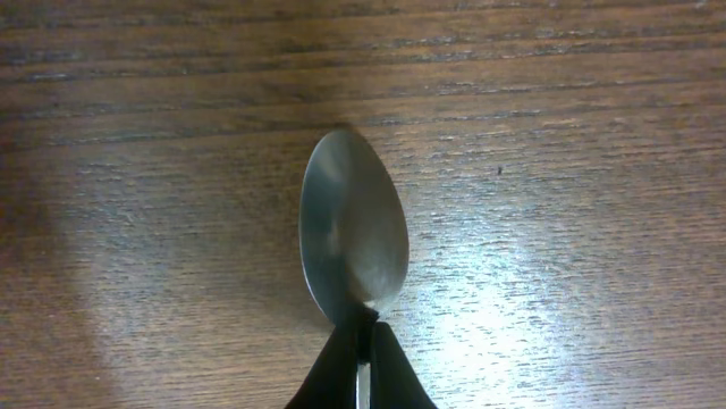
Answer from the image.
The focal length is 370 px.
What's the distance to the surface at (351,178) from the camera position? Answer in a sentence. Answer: From the lens, the surface at (351,178) is about 3.0 inches away.
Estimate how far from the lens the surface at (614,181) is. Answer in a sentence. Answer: The distance from the camera to the surface at (614,181) is 3.5 inches.
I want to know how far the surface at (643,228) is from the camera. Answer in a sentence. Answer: The surface at (643,228) has a depth from the camera of 3.7 inches.
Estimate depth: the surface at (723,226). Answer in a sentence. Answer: The surface at (723,226) has a depth from the camera of 3.8 inches.
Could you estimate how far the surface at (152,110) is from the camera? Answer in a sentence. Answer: In this image, the depth of the surface at (152,110) is roughly 3.0 inches.
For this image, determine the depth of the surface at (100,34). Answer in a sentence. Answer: The surface at (100,34) sits 2.8 inches from the camera.
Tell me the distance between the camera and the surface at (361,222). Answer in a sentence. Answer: Looking through the camera, the surface at (361,222) is about 3.1 inches away.
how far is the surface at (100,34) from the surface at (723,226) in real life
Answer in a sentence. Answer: The 3D distance between the surface at (723,226) and the surface at (100,34) comes to 6.0 inches.
